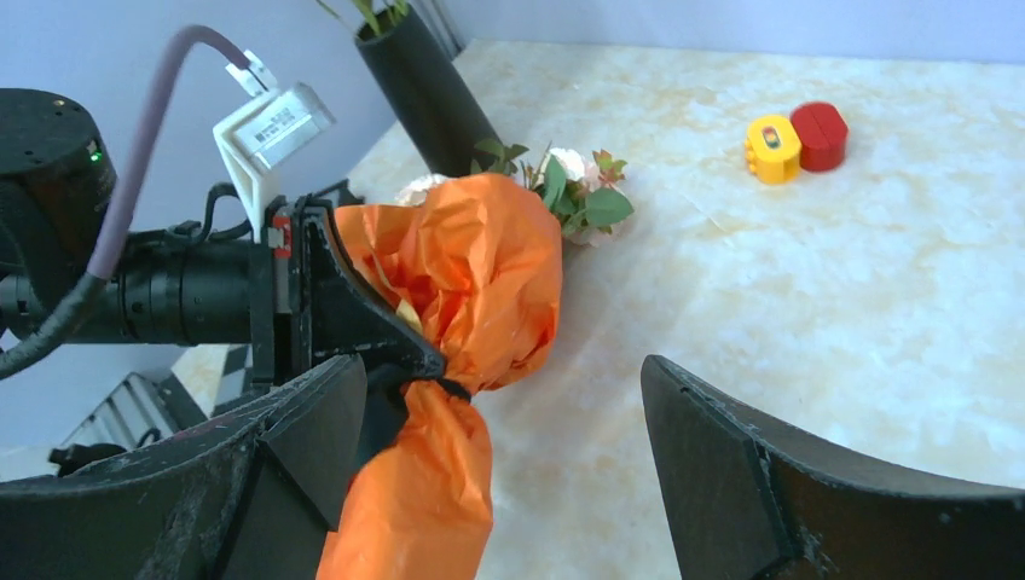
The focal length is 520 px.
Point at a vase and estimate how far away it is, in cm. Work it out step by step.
Pixel: (428, 96)
Opposite edges: (395, 113), (458, 73)
Apparent span = sqrt((458 - 395)**2 + (113 - 73)**2) = 75 px
Physical span ~ 8.2 cm
Distance from the camera = focal length * physical span / apparent span = 520 * 8.2 / 75 = 56.9 cm
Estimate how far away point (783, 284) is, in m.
0.432
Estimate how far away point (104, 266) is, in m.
0.206
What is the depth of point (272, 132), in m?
0.232
